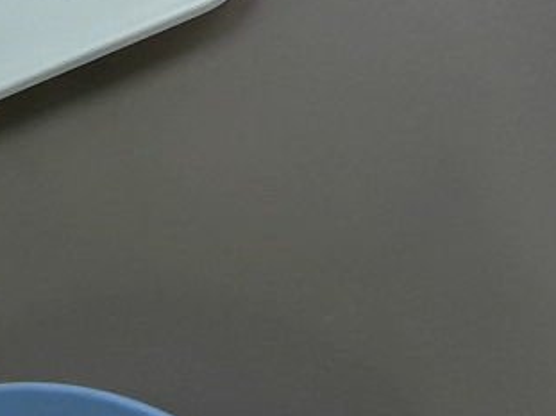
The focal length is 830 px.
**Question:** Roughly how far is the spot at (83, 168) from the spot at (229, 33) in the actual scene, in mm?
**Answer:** Roughly 69 mm.

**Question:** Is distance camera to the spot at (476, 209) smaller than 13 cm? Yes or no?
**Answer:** No.

